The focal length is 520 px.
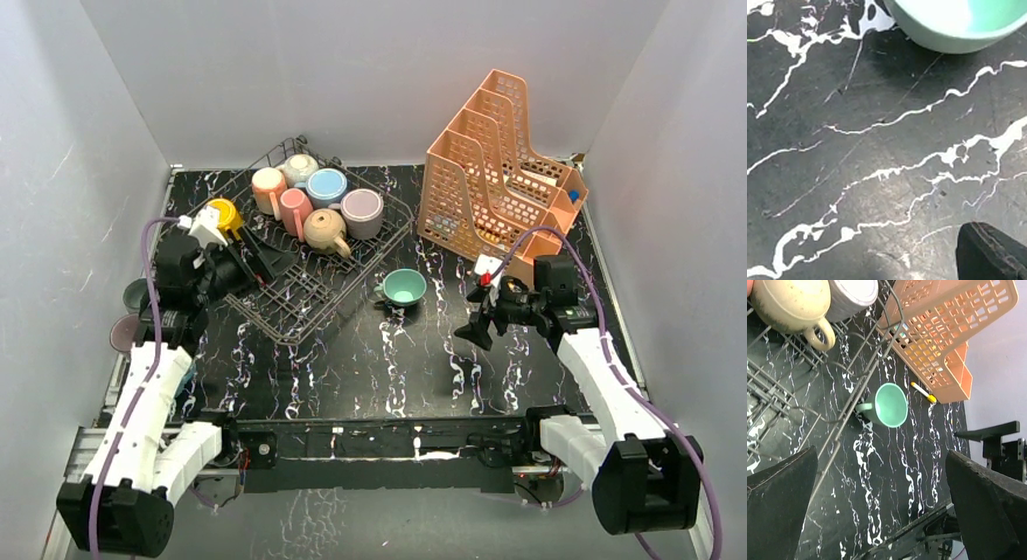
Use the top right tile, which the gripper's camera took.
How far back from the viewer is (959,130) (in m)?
0.29

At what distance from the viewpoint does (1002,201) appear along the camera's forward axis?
0.28 m

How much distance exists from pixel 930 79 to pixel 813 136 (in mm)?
72

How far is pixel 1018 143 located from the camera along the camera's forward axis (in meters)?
0.29

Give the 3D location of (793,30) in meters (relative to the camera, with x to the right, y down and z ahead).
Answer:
(-0.053, -0.061, 0.293)

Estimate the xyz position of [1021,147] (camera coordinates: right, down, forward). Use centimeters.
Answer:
(7.3, 0.5, 28.8)

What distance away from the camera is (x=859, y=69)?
29.1 cm

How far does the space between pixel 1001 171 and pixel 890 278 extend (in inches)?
3.25

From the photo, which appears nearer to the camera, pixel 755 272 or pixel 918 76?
pixel 755 272

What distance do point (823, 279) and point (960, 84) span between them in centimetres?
13.0

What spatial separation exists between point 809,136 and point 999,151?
0.341 feet

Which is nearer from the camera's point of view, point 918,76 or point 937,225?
point 937,225

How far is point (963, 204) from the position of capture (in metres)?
0.28

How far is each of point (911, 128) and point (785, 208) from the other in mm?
81

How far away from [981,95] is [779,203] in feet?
0.41

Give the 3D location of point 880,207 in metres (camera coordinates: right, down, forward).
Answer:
(-0.004, 0.036, 0.272)

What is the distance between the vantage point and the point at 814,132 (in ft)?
0.92

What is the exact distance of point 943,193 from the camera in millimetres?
277

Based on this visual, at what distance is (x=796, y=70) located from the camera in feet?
0.94

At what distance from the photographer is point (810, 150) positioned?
0.908 ft
